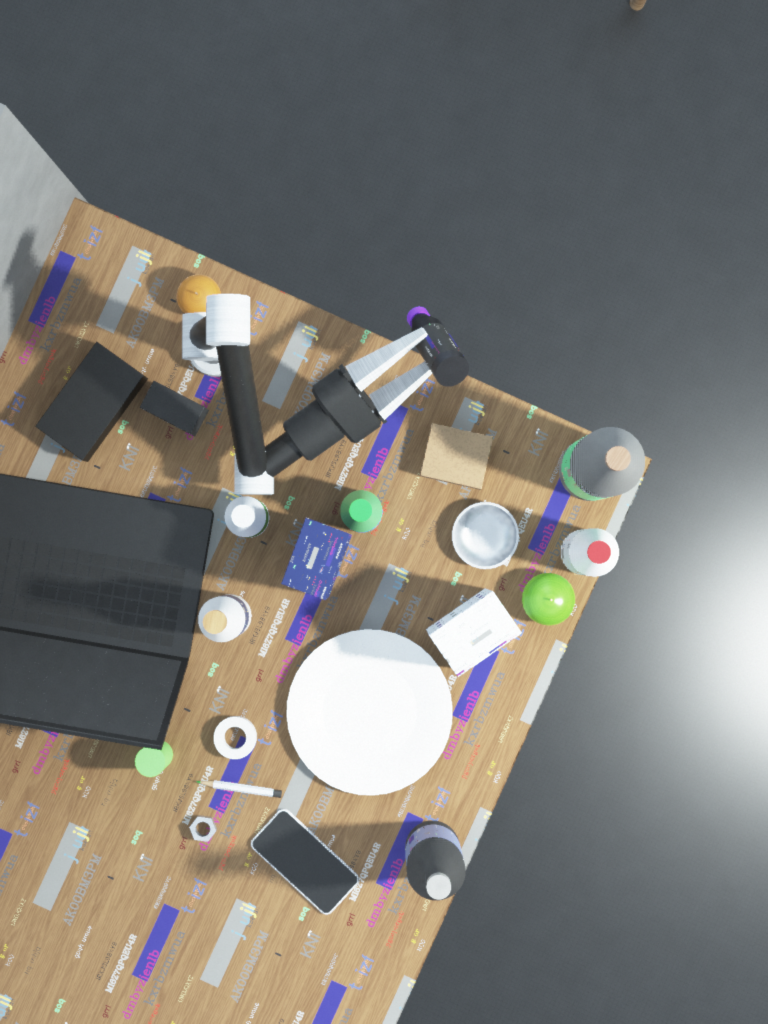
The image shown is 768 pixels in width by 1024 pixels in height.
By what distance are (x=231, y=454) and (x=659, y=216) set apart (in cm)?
125.8

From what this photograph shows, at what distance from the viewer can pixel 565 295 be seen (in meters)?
3.475

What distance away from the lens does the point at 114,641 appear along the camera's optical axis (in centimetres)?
255.6

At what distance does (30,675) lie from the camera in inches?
97.45

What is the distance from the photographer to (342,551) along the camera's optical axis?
94.49 inches

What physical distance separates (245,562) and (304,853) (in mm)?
411

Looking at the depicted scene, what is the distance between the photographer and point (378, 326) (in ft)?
11.399

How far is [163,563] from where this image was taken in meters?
2.559

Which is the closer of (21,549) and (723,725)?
(21,549)

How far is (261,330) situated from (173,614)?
1.358 feet

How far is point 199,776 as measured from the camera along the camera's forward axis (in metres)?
2.564

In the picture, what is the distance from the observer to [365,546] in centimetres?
257.1

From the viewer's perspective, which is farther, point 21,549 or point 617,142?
point 617,142

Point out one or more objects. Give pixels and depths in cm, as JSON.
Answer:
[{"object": "nut", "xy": [197, 833], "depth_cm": 255.2}, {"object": "bottle", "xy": [224, 617], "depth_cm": 233.8}]

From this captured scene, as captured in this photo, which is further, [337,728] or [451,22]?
[451,22]

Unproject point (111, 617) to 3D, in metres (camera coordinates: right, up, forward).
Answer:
(-0.377, -0.146, 2.556)

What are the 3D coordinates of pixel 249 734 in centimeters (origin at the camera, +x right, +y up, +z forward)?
(-18.6, -30.7, 254.7)

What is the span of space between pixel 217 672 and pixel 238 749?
11.1 cm
